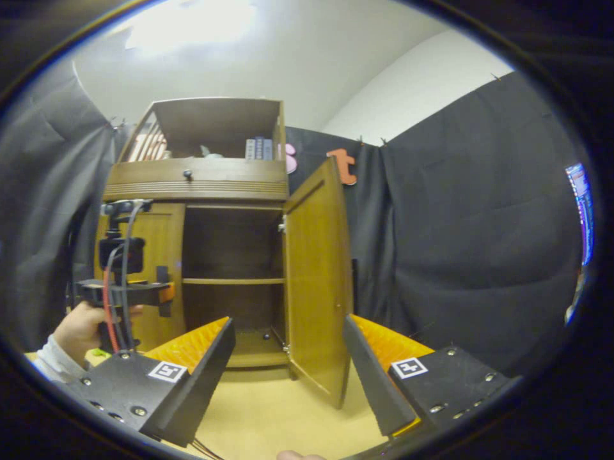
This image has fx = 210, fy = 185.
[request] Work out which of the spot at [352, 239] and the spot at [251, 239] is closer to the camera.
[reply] spot at [251, 239]
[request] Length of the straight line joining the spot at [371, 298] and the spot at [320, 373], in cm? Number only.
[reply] 77.4
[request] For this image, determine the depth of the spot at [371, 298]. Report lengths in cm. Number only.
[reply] 101.3
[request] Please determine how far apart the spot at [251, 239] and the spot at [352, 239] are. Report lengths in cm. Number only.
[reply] 53.6
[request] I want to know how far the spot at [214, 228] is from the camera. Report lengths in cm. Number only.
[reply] 81.6
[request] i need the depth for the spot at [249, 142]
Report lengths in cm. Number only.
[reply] 81.4
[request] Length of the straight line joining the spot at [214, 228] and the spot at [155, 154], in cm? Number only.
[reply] 48.0
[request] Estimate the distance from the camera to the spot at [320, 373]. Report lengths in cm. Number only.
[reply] 31.5
